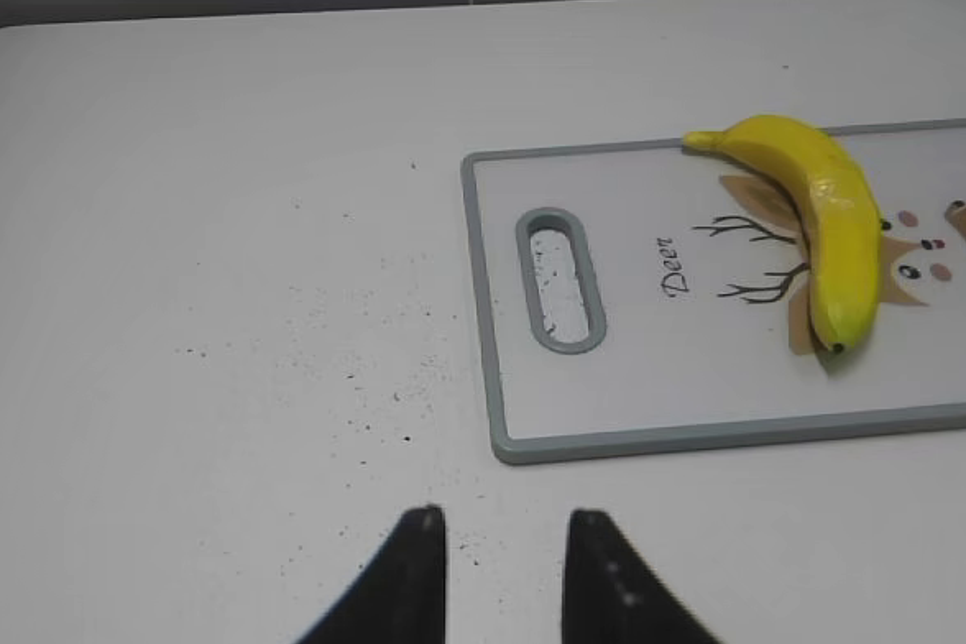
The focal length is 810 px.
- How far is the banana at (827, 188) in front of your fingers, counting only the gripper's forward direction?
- 34.8 centimetres
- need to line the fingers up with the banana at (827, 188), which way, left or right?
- right
